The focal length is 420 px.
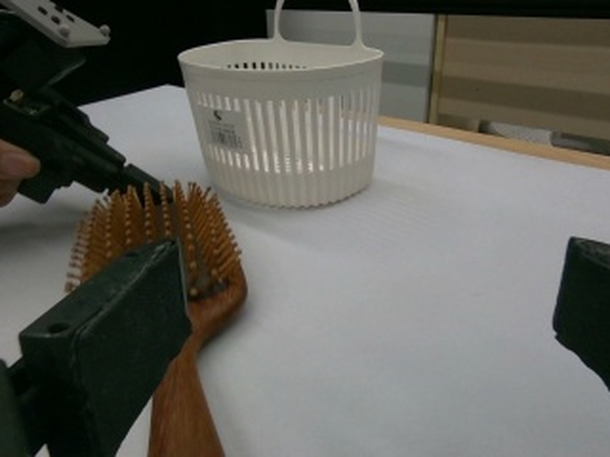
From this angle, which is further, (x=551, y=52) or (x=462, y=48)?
(x=462, y=48)

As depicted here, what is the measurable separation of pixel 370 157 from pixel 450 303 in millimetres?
146

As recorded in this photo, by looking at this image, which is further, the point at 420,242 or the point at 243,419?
the point at 420,242

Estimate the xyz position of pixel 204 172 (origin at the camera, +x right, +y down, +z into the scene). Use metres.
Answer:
(-0.090, -0.051, 0.383)

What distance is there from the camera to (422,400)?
168 millimetres

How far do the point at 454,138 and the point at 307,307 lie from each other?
0.337m

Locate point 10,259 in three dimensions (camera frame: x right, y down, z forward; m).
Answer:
(-0.188, 0.020, 0.278)

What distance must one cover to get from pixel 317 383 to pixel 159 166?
29.0 cm

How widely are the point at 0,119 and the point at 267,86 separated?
0.151 metres

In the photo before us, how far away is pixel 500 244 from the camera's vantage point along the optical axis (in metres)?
0.259

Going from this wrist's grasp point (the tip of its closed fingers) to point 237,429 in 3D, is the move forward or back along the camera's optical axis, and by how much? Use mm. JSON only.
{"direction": "forward", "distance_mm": 53}

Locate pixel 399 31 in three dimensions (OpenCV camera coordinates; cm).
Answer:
(32.7, -68.0, 140.2)

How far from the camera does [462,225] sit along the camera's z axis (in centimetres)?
28.1

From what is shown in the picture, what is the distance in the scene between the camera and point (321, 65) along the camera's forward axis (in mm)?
349

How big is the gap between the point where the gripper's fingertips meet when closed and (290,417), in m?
0.092

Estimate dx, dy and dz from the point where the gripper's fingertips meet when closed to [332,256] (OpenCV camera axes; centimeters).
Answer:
(0.1, 1.1, 14.9)

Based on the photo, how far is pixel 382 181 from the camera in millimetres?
347

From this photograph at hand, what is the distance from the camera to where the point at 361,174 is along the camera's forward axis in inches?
12.57

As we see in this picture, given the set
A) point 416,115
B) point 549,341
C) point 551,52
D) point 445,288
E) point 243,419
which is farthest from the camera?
point 416,115

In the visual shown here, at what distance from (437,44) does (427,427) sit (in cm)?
144.8

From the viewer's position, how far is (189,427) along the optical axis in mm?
146

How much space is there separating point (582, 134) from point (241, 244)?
4.371 ft

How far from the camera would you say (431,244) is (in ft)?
0.866

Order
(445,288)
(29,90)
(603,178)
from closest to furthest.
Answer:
(445,288), (29,90), (603,178)

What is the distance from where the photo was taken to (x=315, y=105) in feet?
0.882

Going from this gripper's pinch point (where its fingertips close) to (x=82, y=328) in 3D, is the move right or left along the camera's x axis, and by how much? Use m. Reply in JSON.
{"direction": "left", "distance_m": 0.049}

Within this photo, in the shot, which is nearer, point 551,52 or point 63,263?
point 63,263
